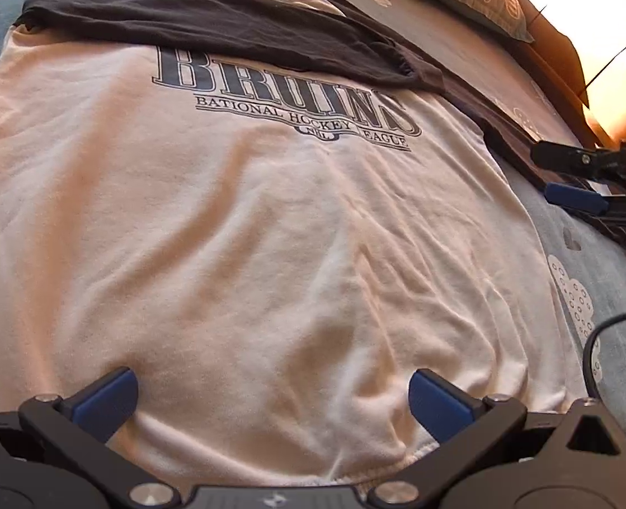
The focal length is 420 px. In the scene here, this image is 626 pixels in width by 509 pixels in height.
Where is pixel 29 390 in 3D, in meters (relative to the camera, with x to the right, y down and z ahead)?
(-0.097, 0.046, 0.114)

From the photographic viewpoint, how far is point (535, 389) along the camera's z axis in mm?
251

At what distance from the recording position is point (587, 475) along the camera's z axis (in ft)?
0.18

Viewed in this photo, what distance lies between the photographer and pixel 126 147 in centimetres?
19.6

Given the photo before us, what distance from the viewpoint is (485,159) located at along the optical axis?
38.4 centimetres

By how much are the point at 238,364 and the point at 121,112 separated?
0.15 metres

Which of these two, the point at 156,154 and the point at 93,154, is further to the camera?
the point at 156,154

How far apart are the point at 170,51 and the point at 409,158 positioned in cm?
19.9

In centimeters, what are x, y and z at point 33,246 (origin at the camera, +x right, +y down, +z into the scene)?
(-11.2, -0.4, 14.1)

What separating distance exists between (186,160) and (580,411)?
0.20 m

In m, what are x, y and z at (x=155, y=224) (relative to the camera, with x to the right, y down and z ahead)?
(-0.072, -0.014, 0.181)

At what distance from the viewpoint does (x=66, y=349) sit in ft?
0.43

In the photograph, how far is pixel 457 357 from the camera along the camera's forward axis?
0.22 metres

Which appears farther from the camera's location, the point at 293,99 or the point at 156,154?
the point at 293,99

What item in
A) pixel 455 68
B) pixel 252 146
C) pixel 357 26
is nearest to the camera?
pixel 252 146

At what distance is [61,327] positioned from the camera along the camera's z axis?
0.14 meters

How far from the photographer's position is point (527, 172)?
442 mm

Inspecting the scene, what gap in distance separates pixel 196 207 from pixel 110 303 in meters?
0.07

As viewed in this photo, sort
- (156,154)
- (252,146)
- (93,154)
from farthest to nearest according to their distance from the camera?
1. (252,146)
2. (156,154)
3. (93,154)

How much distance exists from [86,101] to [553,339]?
0.35m

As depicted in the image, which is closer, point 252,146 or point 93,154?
point 93,154

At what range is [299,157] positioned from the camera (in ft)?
0.84

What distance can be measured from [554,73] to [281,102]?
895 millimetres
